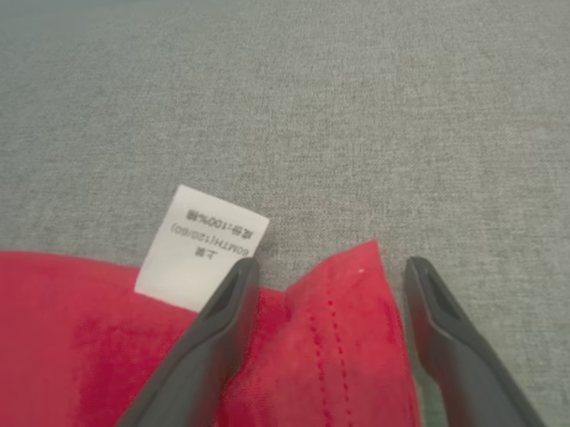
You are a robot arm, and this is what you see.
camera to the point at [550, 6] distance pls
(Unit: inches) Round it. Answer: About 7 inches from the camera.
Tell me how far into the scene the point at [137, 211] sits, measured from the camera. (Unit: inches) Round it. Answer: 5 inches or so.
Let me check the distance from the point at [474, 49] to the point at [485, 248]. (Unit: inches) Round it. Answer: I get 4 inches.
Tell me how far into the scene the point at [10, 178] sits, measured from the camera. (Unit: inches) Round it. Answer: The camera is 6 inches from the point at [10, 178].
What is the distance between the camera and the point at [540, 260] (inches)? Round it. Answer: Roughly 4 inches from the viewpoint.
Relative to the camera, is the point at [474, 49] nearer than the point at [545, 269]? Write 1 for yes and 0 for no. Answer: 0
